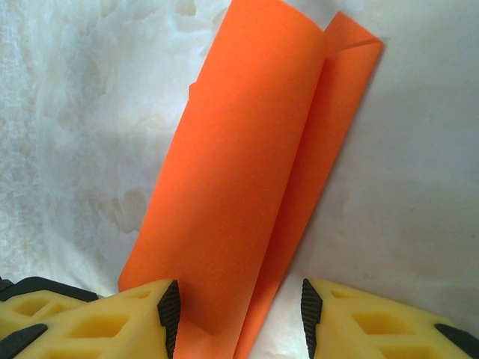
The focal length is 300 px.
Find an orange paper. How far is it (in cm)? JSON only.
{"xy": [278, 89], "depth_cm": 7.6}
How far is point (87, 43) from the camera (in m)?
0.19
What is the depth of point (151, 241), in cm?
9.5
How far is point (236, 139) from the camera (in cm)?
7.9
